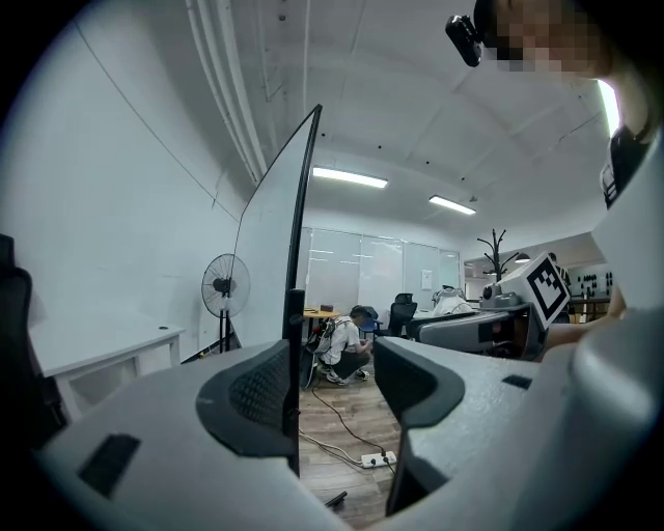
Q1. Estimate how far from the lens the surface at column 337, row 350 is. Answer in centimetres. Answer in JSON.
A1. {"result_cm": 175}

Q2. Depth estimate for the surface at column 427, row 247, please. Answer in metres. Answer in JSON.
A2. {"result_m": 3.97}

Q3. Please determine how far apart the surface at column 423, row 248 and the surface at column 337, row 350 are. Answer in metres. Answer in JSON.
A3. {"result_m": 3.57}

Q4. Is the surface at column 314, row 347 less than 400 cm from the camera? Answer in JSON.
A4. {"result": true}

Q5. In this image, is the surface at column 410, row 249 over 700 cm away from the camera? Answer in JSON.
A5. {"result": false}

